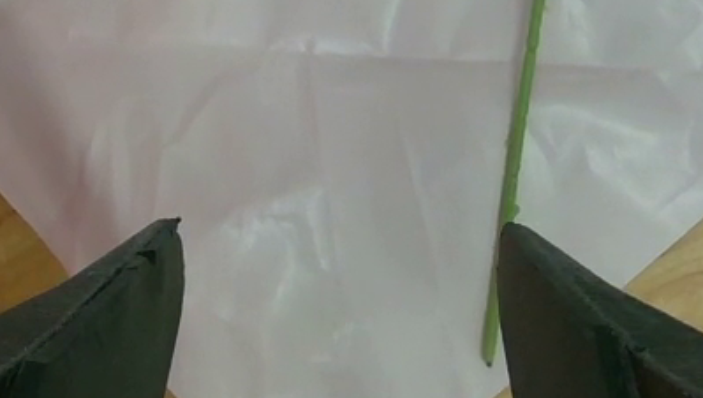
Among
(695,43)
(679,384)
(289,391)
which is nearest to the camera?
(679,384)

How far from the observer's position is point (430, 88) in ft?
1.015

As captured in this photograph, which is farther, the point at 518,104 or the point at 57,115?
the point at 57,115

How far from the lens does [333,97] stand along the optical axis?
0.314 m

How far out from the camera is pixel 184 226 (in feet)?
1.065

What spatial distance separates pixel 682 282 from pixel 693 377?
0.242 metres

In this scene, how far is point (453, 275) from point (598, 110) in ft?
0.288

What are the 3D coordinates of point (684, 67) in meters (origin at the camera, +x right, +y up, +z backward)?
(0.131, 0.052, -0.296)

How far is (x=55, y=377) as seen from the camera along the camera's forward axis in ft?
0.275

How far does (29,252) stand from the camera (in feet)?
1.093

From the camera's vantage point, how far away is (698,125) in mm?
297

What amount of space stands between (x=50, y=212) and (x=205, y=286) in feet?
0.250

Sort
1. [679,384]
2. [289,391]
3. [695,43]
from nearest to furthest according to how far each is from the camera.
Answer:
[679,384] < [695,43] < [289,391]

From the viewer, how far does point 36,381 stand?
0.257ft

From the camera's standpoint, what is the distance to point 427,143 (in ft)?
1.019

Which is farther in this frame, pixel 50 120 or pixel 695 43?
pixel 50 120

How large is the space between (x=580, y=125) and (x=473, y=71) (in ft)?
0.157

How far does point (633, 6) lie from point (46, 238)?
0.264 metres

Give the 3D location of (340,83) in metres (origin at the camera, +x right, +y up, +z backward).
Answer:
(-0.005, 0.048, -0.314)

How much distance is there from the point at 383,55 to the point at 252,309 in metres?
0.119

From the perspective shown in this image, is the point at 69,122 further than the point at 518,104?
Yes

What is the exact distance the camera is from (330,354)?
0.319 m

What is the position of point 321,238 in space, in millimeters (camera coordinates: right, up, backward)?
(-13, -16, -318)
